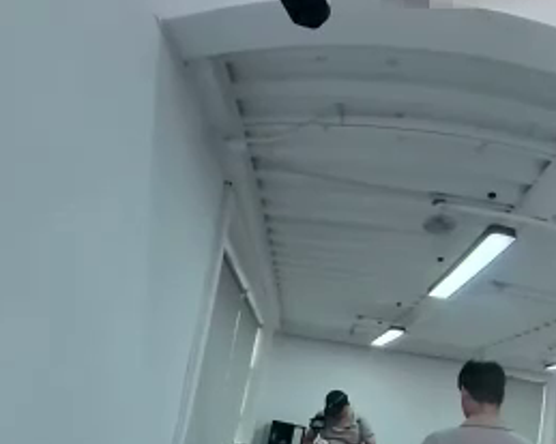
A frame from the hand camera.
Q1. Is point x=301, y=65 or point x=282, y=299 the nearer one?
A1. Point x=301, y=65.

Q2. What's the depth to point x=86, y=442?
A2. Approx. 0.69 m.

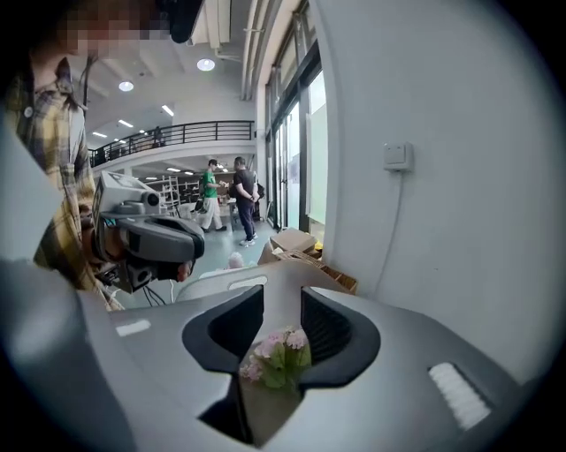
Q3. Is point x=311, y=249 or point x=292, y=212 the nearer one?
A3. Point x=311, y=249.

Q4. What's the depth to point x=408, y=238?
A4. Approx. 0.32 m.

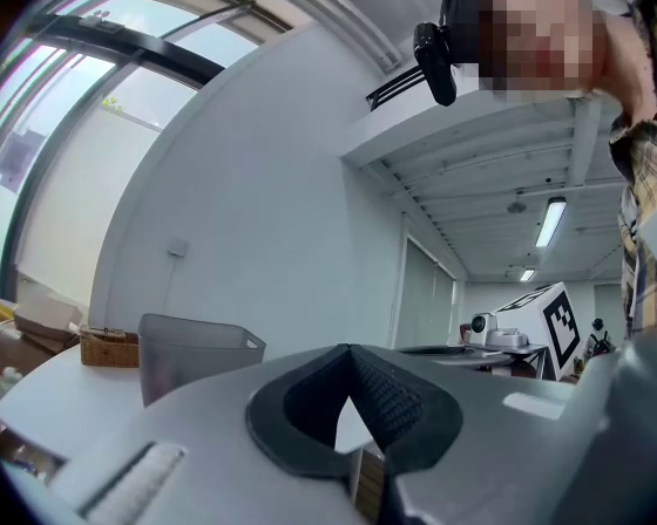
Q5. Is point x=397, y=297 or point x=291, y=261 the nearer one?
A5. Point x=291, y=261.

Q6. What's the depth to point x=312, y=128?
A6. Approx. 1.27 m.

